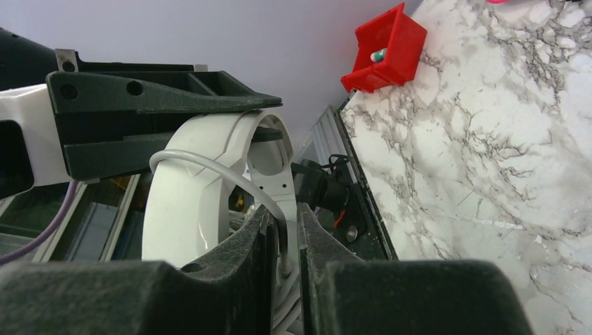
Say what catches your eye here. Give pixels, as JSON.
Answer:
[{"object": "grey cable", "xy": [209, 167]}]

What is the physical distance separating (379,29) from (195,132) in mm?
574

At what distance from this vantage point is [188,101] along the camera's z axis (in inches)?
6.55

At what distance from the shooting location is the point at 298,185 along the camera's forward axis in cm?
54.7

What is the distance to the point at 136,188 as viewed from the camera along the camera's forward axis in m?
2.32

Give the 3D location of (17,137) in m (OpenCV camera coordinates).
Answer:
(-0.155, -0.018, 0.165)

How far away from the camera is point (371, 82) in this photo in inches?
23.92

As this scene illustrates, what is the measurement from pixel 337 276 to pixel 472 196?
42.7cm

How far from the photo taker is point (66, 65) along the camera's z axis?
17.2 cm

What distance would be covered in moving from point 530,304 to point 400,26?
0.45 meters

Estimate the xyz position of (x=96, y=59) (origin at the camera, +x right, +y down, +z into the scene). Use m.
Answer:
(-0.433, -0.236, 0.645)

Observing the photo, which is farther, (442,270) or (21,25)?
(21,25)

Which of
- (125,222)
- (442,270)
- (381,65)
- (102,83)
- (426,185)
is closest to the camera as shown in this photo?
(442,270)

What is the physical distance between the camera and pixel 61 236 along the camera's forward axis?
1.83 meters

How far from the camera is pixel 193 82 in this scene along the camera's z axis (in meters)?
0.20

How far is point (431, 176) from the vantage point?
461mm

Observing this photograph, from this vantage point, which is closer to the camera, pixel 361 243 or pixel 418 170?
pixel 418 170

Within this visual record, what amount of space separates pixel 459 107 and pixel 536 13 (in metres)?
0.14
